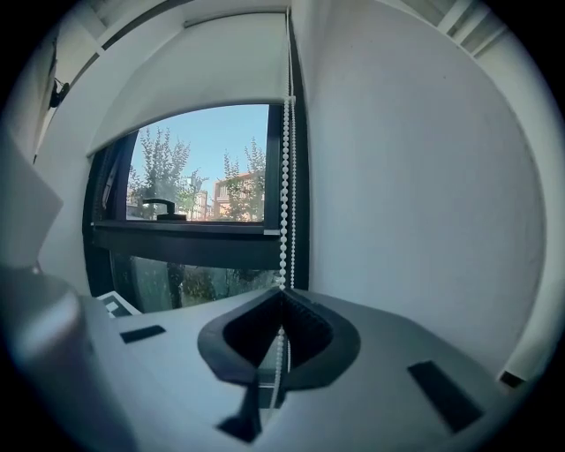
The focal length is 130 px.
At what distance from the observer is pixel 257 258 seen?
266mm

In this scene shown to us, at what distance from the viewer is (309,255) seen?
223 millimetres

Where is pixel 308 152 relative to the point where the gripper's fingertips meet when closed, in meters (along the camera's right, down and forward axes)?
(0.054, -0.186, 0.120)

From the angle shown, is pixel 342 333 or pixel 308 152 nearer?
pixel 342 333

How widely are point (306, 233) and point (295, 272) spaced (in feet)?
0.226

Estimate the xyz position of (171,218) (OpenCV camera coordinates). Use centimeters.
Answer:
(-34.5, -1.8, 34.3)

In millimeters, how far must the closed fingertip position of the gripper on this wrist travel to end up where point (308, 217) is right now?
141

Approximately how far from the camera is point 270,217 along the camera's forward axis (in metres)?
0.254

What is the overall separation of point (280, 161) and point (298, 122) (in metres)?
0.090

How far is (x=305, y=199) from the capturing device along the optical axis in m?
0.223

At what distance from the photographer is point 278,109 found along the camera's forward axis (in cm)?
26.3

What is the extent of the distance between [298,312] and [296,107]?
1.116 feet

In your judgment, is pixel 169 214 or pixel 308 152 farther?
pixel 169 214

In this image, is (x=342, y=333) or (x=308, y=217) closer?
(x=342, y=333)

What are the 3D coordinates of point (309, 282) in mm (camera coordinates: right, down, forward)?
(46, 102, 223)

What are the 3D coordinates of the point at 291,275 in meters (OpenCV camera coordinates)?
(0.015, 0.088, 0.218)

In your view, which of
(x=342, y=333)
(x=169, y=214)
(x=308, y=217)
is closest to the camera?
(x=342, y=333)

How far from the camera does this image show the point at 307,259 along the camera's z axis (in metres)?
0.221

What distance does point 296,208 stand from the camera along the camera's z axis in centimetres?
22.2

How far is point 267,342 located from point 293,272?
0.142m

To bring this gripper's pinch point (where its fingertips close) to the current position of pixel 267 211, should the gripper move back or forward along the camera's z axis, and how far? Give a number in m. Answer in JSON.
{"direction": "forward", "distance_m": 0.147}

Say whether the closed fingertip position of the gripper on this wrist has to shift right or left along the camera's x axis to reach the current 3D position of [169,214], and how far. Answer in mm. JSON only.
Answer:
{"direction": "left", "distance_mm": 352}

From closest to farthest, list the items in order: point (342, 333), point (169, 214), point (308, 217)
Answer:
point (342, 333) → point (308, 217) → point (169, 214)

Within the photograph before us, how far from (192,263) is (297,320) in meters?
0.274

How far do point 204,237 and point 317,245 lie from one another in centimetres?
22.6

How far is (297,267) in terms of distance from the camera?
0.220 m

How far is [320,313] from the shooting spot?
0.212ft
